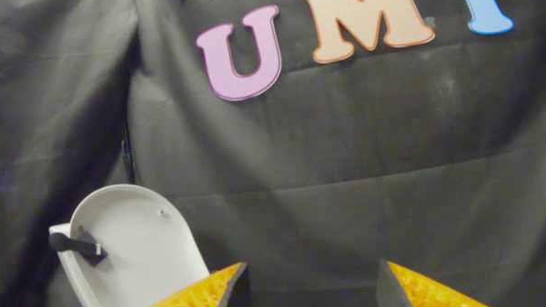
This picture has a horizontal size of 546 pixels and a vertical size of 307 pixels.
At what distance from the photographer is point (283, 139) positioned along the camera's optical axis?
0.836 m

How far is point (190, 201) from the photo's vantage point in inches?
37.33

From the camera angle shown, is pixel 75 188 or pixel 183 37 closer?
pixel 75 188

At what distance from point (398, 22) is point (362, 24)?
0.324 feet

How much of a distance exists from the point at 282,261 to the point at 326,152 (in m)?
0.403

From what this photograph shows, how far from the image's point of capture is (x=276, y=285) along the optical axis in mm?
863

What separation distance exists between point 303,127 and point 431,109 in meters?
0.353

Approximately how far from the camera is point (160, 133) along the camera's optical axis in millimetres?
974

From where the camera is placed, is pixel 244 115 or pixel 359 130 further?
pixel 244 115

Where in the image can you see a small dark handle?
(76, 245)

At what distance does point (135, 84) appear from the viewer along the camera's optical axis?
100.8 centimetres

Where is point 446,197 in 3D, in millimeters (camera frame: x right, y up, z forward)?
(462, -139, 697)

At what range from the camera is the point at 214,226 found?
0.928 metres

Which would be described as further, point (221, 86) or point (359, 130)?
point (221, 86)

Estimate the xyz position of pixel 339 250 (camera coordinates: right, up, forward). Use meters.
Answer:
(0.184, -0.319, 0.794)

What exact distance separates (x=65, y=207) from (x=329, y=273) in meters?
0.845

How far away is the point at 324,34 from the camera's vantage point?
0.750 m

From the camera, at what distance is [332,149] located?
2.594 ft
